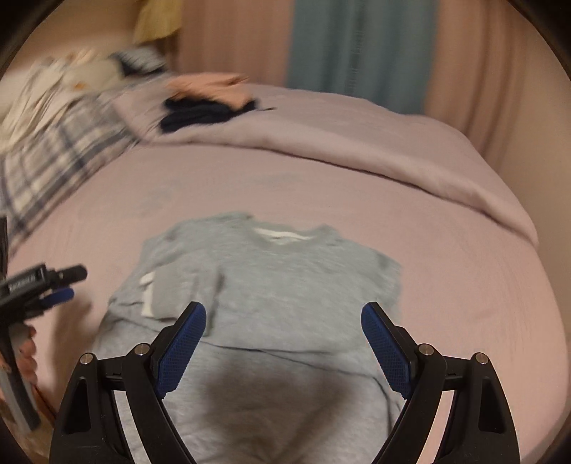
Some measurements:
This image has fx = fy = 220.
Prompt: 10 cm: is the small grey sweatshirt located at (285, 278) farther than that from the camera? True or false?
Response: true

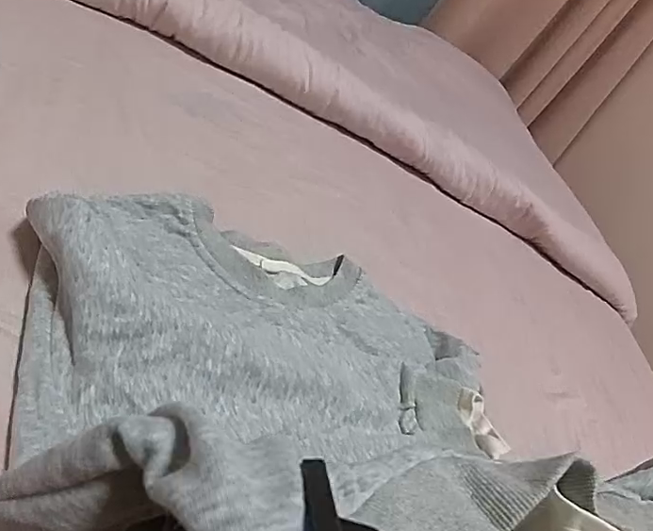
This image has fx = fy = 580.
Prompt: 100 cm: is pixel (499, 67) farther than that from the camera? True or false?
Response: true

